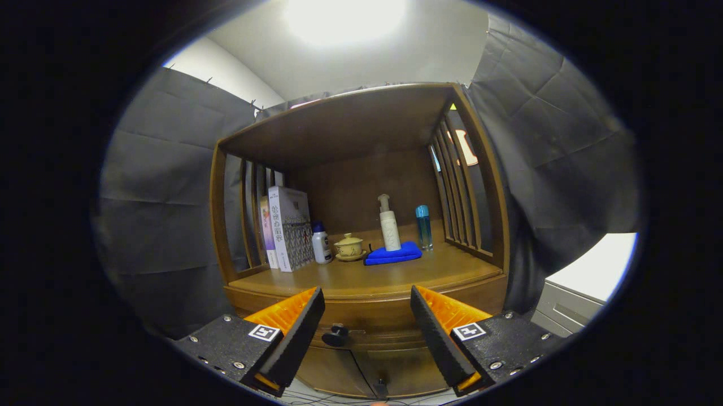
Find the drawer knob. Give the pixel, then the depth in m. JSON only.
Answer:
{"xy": [336, 335], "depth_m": 0.210}

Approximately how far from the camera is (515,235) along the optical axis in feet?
2.74

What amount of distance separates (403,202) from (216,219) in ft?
1.75

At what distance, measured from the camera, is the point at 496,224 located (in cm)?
23.1

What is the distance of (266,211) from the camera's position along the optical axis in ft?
1.52

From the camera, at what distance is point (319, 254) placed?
0.48 metres

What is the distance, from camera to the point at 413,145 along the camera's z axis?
54.8 cm

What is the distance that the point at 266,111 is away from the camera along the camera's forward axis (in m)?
1.16

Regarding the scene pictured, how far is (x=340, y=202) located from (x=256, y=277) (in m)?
0.38

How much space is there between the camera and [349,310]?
0.798ft

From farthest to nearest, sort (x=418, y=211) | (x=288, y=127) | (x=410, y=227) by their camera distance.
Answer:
(x=410, y=227) → (x=418, y=211) → (x=288, y=127)

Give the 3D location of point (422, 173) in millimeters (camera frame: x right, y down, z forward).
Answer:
(183, -139, 587)

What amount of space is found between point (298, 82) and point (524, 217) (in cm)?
305.3

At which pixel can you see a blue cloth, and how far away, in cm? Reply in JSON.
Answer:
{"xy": [393, 253], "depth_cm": 42.8}

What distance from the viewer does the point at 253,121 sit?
3.663ft

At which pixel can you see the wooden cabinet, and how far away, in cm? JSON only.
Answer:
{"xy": [361, 307], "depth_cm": 24.1}

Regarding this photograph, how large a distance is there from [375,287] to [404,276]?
61 millimetres

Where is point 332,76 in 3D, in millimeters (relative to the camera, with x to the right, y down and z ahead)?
(-466, -2099, 1841)

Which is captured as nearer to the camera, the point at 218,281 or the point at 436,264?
the point at 436,264

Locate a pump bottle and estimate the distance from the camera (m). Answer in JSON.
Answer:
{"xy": [390, 225], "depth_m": 0.506}

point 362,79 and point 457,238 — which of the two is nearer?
point 457,238
